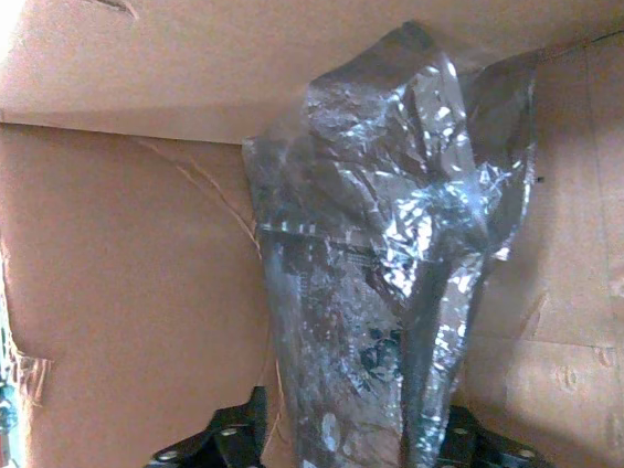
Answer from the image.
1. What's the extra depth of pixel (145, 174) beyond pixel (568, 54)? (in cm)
Approximately 6.0 cm.
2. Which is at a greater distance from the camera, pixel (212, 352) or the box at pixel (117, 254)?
It would be pixel (212, 352).
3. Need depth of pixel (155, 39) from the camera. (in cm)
Maybe 13.2 cm.
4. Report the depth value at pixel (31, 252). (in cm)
Depth: 18.7 cm.
